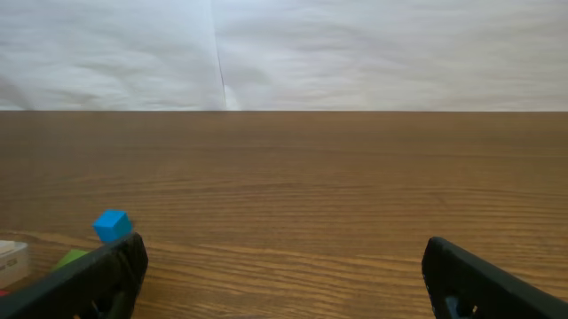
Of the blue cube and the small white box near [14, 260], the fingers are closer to the small white box.
